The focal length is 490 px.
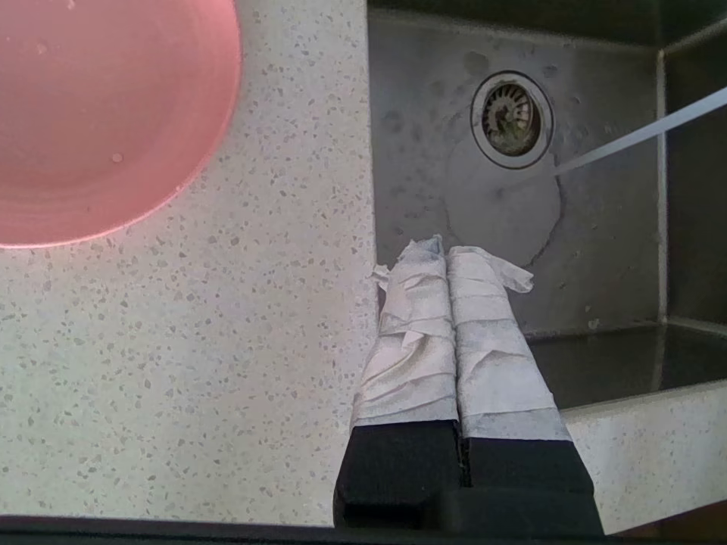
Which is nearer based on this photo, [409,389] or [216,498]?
[409,389]

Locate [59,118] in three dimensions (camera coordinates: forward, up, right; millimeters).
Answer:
(253, 76, -150)

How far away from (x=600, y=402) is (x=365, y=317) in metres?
0.214

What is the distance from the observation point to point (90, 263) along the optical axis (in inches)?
10.34

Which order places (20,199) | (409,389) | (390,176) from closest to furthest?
(409,389), (20,199), (390,176)

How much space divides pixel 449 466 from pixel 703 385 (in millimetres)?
445

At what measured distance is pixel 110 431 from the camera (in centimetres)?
26.8

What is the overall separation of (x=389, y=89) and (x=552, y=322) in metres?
0.347

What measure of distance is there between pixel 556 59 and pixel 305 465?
57.2 centimetres

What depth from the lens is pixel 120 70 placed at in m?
0.260

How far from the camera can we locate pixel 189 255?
0.910ft

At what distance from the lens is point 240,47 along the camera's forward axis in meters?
0.255

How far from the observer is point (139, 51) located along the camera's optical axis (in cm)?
26.2

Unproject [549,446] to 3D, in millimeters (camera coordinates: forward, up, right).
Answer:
(74, -27, 29)

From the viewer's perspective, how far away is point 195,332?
0.279 m

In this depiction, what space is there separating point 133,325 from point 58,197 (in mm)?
73

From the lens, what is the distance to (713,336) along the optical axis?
577mm

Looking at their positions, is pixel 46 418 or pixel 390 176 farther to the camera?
pixel 390 176

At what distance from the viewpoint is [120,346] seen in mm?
268

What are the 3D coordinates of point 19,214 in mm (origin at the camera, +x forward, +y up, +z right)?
(237, 27, -158)

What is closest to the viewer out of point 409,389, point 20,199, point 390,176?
point 409,389

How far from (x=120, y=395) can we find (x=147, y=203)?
10.5 centimetres

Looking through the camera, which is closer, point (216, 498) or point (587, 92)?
point (216, 498)
